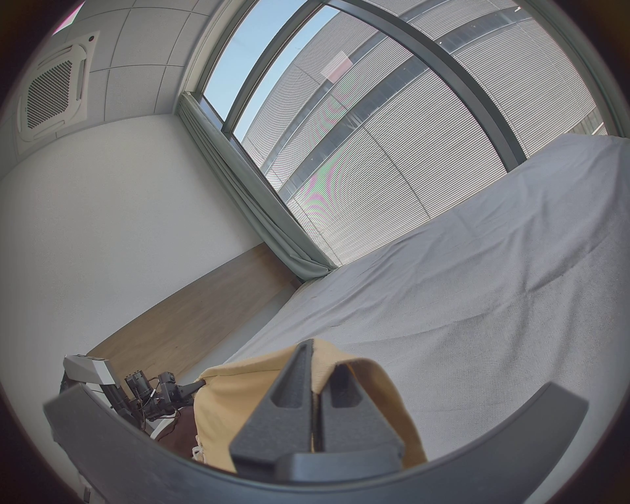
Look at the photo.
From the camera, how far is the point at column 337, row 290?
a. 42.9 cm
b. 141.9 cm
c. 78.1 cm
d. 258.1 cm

c. 78.1 cm

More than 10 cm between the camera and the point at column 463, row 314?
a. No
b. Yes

b. Yes

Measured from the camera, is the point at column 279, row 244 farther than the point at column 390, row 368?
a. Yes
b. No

a. Yes

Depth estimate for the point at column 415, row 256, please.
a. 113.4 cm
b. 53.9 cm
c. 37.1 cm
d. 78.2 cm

b. 53.9 cm

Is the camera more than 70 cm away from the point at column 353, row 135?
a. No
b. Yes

b. Yes

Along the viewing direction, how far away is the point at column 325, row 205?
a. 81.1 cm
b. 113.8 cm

b. 113.8 cm

